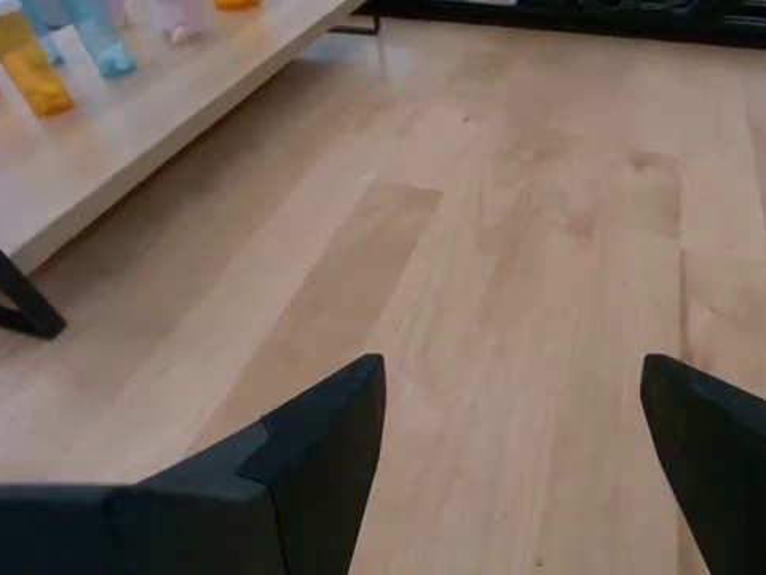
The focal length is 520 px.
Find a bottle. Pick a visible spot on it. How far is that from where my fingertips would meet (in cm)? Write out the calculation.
Where the fingertips would meet: pixel (508, 384), depth ≈ 11.0 cm
Bottle: pixel (26, 55), depth ≈ 28.8 cm
Ahead = object depth - fingertip depth = 28.8 - 11.0 = 17.8 cm
Right of the fingertips ≈ -25.5 cm
Down from the fingertips ≈ -15.4 cm
Distance = sqrt(ahead^2 + right^2 + down^2) = sqrt(17.8^2 + (-25.5)^2 + (-15.4)^2) = 34.7 cm
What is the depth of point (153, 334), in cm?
24.6
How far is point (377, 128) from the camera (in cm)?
37.8
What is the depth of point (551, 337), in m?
0.240
